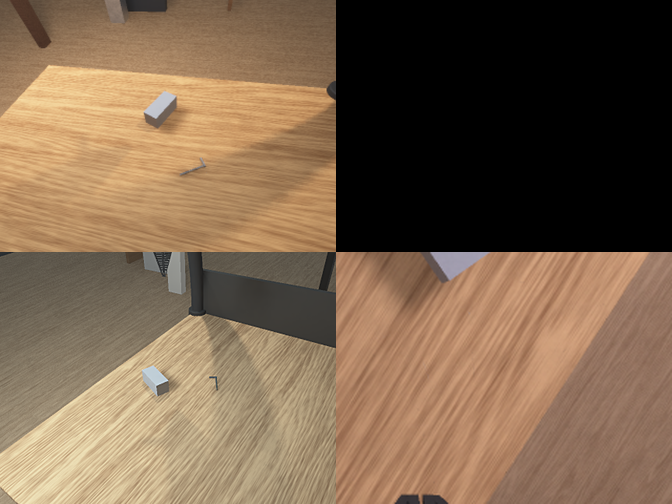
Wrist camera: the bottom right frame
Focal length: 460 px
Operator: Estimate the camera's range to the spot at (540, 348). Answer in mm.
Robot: The camera is 483 mm from the spot at (540, 348).
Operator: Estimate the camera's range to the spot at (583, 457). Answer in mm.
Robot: The camera is 1220 mm from the spot at (583, 457).
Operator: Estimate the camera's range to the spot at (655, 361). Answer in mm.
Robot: The camera is 1231 mm from the spot at (655, 361).
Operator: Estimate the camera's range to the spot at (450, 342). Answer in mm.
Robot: The camera is 457 mm from the spot at (450, 342).
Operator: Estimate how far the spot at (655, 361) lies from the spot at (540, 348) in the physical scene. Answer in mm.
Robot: Roughly 811 mm in a straight line.
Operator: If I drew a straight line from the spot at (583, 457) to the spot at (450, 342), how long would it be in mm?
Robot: Approximately 826 mm.
